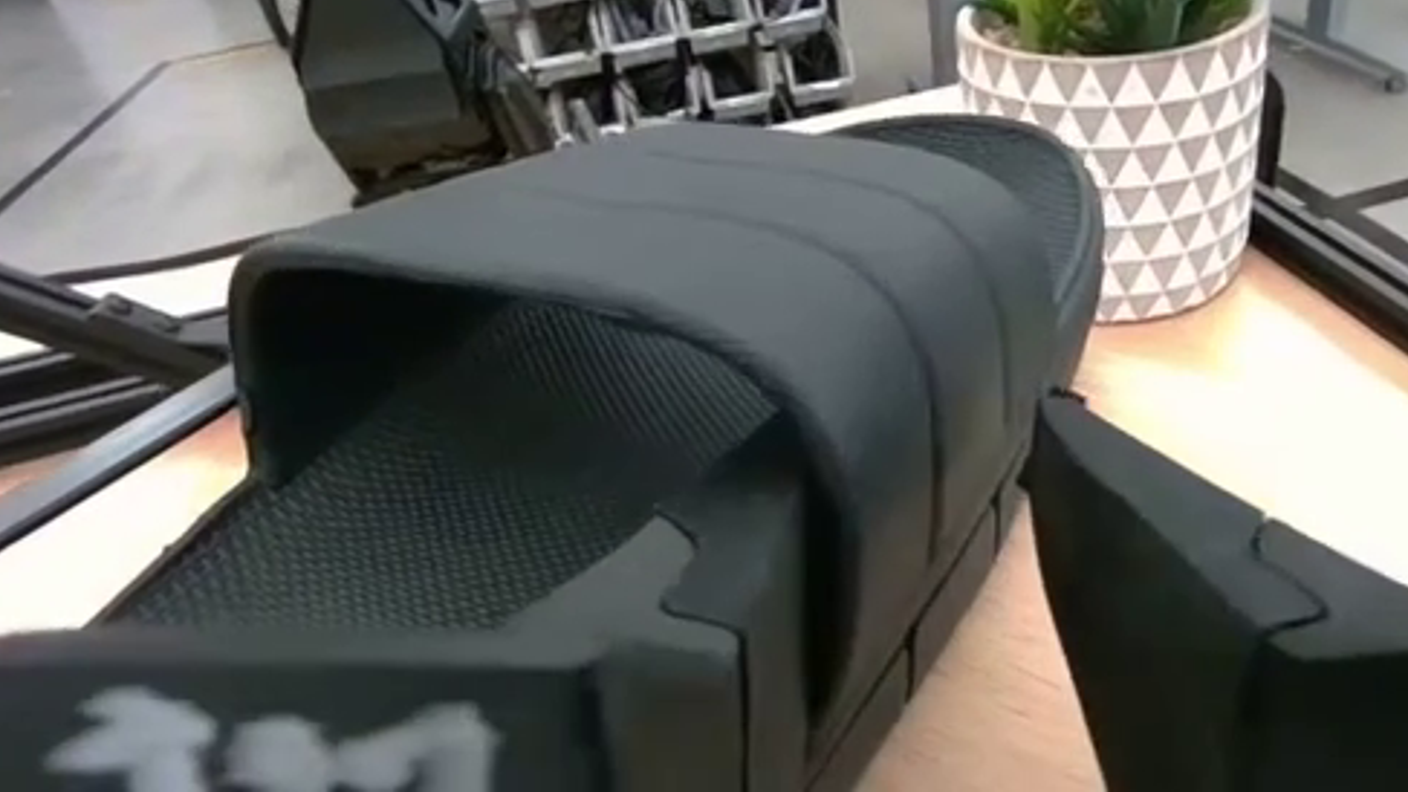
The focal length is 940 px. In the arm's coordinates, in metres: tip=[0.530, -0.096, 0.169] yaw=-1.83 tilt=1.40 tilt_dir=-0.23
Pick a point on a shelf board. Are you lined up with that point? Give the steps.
Shelf board: pixel (1264, 377)
Spot straight below the gripper: (924, 436)
Error right in the picture: about 0.138 m
Error up in the picture: about 0.218 m
Picture right, in the arm's axes = (cos(yaw), sin(yaw)) = (cos(-1.83), sin(-1.83)) = (-0.256, -0.967)
Picture up, in the arm's axes = (-sin(yaw), cos(yaw)) = (0.967, -0.256)
Move = error right * picture right + error up * picture up = 0.138 * (-0.256, -0.967) + 0.218 * (0.967, -0.256) = (0.175, -0.189) m
Goal = tip + move = (0.530, -0.096) + (0.175, -0.189) = (0.705, -0.285) m
Length of the move = sqrt(0.175^2 + (-0.189)^2) = 0.258 m
Lined up (within 0.02 m)? 0.258 >= 0.02, so no
